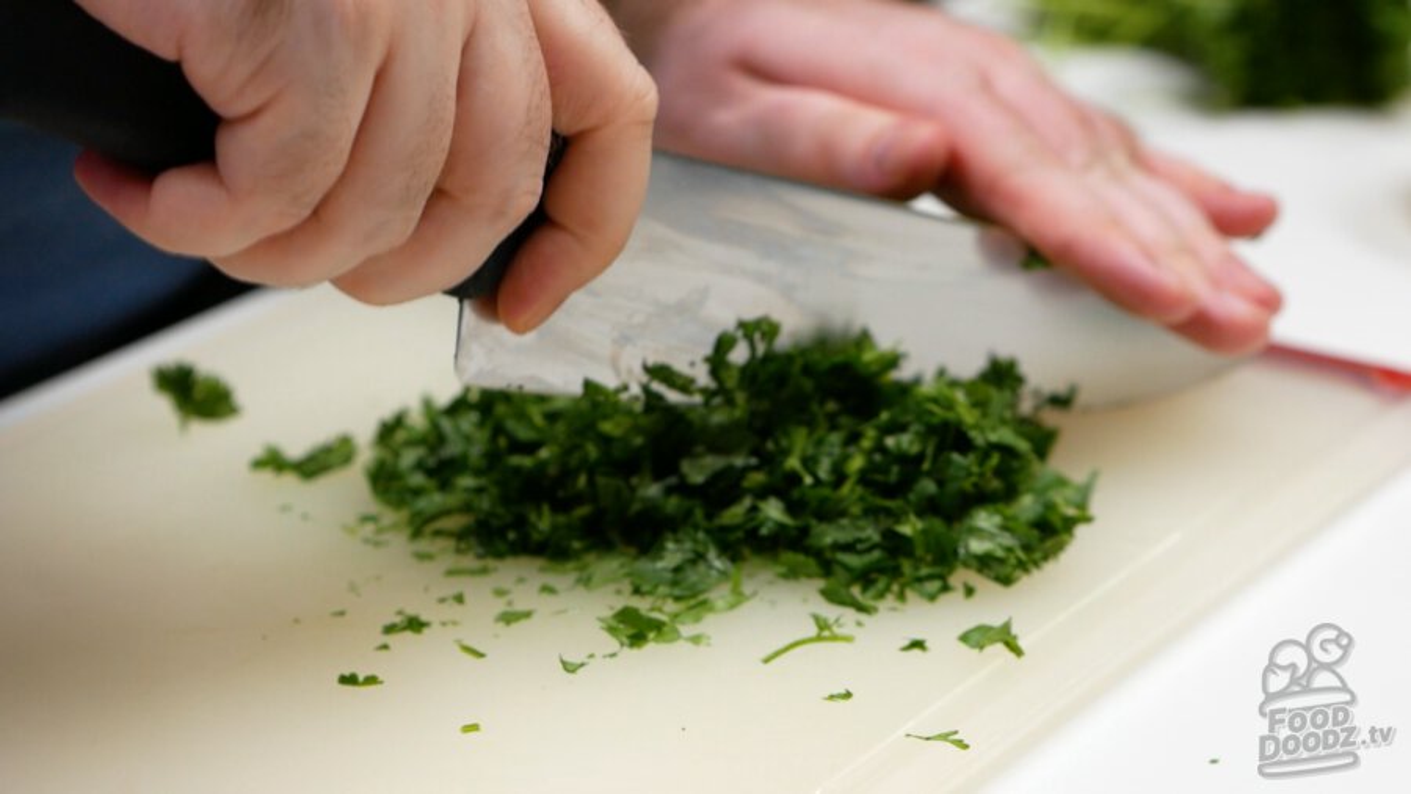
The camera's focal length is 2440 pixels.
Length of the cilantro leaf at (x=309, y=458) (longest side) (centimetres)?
About 2.6 cm

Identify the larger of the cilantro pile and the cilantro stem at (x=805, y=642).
The cilantro pile

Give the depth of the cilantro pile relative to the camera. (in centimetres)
About 55.2 cm

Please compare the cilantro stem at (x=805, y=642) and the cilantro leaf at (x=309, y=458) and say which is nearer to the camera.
The cilantro stem

